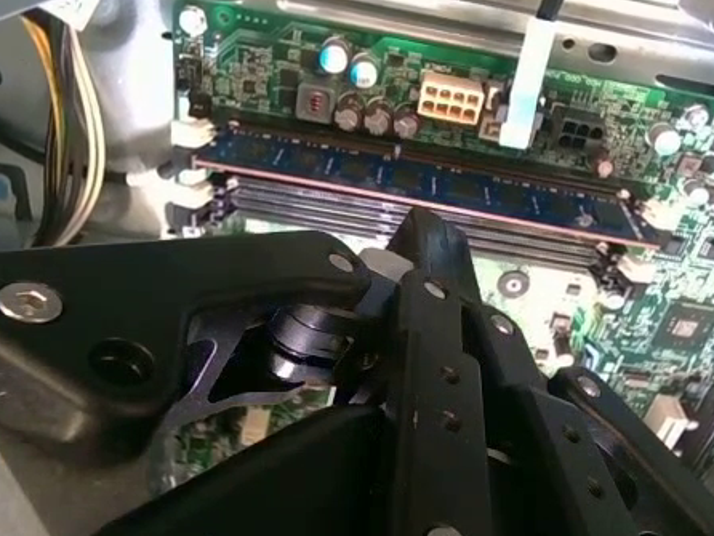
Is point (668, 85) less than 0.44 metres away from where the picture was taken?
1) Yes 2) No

1

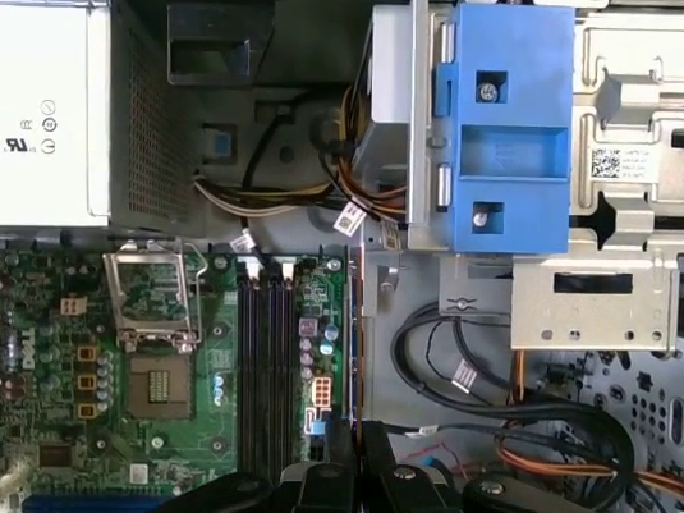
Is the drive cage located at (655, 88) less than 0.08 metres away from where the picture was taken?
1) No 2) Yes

1

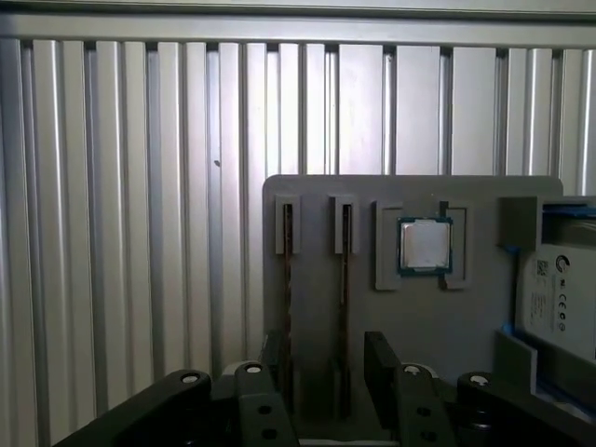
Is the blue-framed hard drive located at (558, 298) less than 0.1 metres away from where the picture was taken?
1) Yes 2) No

2

